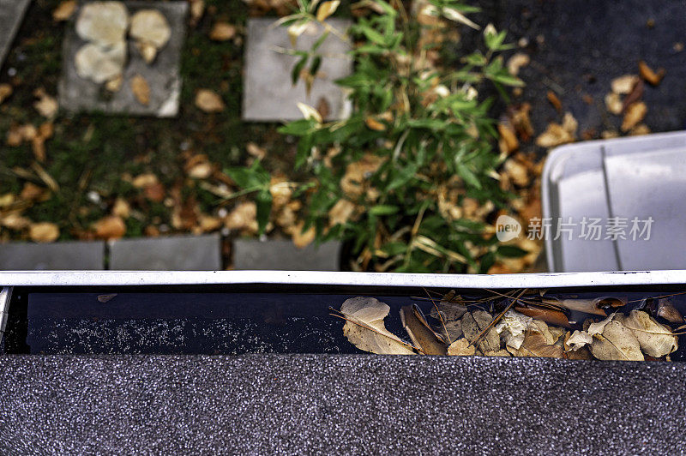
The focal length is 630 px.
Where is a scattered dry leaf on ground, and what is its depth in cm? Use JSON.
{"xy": [559, 133], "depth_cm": 175.8}
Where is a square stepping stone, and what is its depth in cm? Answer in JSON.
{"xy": [279, 67], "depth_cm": 179.0}
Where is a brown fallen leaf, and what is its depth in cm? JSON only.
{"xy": [371, 327], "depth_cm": 90.3}
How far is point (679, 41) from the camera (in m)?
1.78
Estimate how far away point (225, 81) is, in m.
1.80
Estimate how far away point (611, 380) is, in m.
0.86
